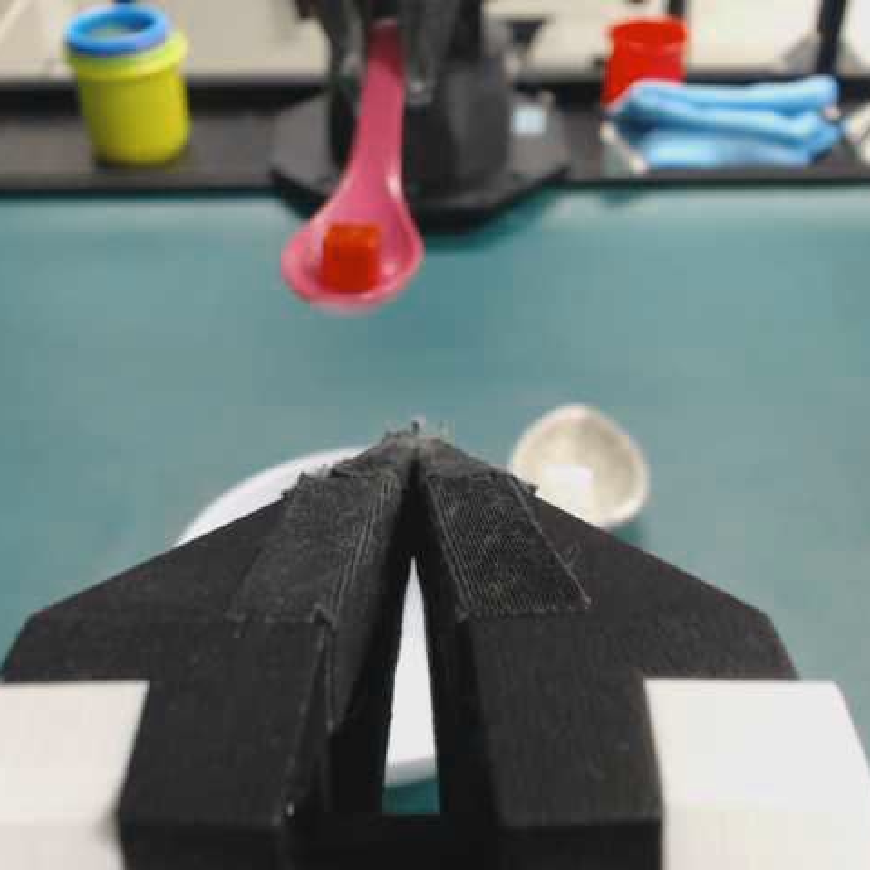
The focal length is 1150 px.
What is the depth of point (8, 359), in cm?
63.7
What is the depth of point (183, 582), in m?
0.072
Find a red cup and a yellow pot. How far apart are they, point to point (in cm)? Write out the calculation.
Red cup: at (646, 55), depth ≈ 87.3 cm
Yellow pot: at (129, 82), depth ≈ 78.8 cm
Gap across the image ≈ 37.4 cm
Depth gap = 87.3 − 78.8 = 8.5 cm
Straight-line distance = √(gap across the image² + depth gap²) = √(37.4² + 8.5²) = 38.4 cm
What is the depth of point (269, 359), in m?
0.638
